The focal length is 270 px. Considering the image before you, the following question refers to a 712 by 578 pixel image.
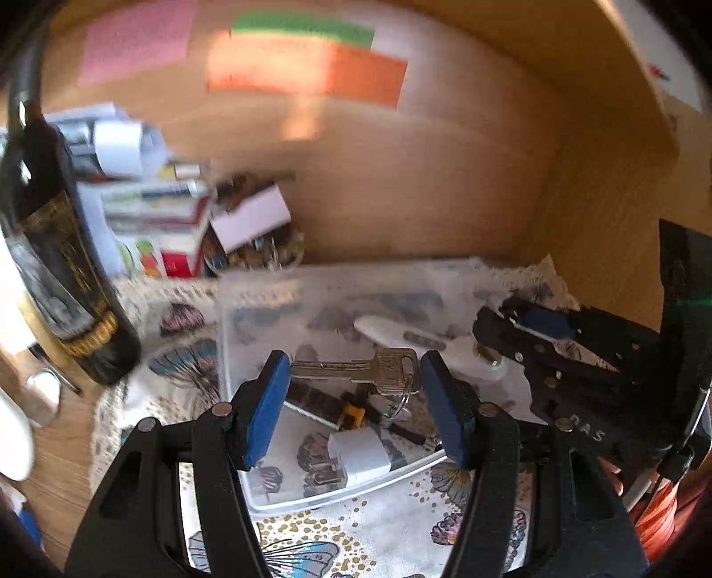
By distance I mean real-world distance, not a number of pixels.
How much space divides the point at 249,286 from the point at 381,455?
180mm

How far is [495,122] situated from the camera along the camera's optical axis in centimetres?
29.3

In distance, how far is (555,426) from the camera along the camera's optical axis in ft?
0.201

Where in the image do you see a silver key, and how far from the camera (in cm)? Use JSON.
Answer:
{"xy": [357, 371], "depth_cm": 12.4}

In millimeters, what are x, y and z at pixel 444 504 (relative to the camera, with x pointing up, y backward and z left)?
(-163, -149, -66)

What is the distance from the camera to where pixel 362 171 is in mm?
309

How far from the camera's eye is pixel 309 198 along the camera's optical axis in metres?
0.314

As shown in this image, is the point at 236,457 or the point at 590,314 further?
the point at 590,314

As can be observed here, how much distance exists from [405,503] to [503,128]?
1.465 feet

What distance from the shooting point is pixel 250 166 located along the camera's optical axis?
26.6 cm

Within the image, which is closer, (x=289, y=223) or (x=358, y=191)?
(x=289, y=223)

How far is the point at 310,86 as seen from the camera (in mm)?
224

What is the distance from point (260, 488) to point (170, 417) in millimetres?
87

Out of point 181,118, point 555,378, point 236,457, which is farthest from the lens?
point 181,118

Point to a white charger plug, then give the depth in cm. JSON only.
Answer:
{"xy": [359, 453], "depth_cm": 14.5}

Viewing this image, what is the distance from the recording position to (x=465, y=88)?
25.4cm

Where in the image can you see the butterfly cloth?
(312,547)

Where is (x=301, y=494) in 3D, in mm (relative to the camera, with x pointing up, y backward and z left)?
(-138, -142, 37)

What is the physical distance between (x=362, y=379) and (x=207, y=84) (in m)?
0.298

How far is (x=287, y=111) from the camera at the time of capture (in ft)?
0.778
